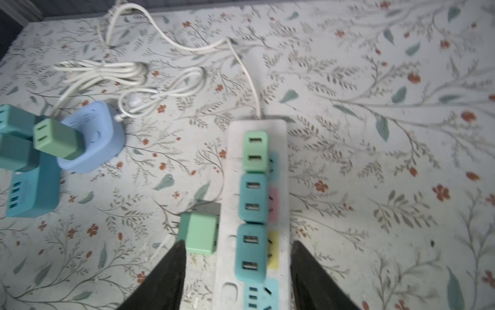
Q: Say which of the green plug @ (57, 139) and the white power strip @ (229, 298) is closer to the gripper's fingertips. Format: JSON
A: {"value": "white power strip"}
